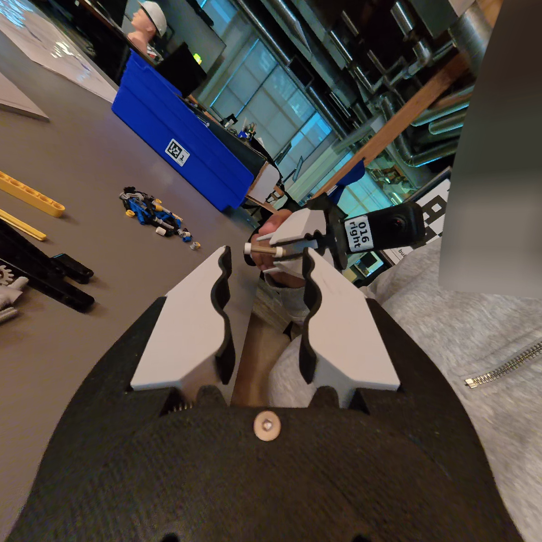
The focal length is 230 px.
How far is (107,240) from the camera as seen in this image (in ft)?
0.63

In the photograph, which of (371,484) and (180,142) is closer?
(371,484)

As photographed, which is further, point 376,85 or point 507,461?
point 376,85

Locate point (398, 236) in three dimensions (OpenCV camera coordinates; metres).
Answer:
(0.135, -0.036, 0.240)

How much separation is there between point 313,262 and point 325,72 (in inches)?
213.53

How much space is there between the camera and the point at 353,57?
349.4 cm

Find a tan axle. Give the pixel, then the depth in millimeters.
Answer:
(264, 250), 149 millimeters

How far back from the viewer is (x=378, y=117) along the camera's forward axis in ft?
11.83

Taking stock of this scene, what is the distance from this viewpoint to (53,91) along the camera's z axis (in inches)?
11.95

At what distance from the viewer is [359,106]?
13.697ft

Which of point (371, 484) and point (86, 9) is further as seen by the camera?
point (86, 9)

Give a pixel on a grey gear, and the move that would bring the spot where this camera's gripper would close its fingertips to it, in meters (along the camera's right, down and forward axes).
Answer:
(6, 275), offset (-0.134, 0.017, -0.037)

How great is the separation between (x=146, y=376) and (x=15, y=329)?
0.10m

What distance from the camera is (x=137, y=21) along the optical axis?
2.06 metres

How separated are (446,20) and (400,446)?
9.965ft

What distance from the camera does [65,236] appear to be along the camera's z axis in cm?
16.4

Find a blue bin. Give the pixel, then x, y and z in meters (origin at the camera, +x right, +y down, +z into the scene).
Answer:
[181, 146], at (-0.168, -0.234, 0.429)

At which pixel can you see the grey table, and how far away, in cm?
(88, 164), 24.8 cm

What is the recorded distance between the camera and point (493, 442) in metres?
0.14

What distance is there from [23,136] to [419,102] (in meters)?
3.26

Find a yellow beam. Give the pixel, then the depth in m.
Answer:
(32, 195), 0.158 m

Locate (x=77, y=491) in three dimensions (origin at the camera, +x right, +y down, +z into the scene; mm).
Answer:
(-37, 42, 44)
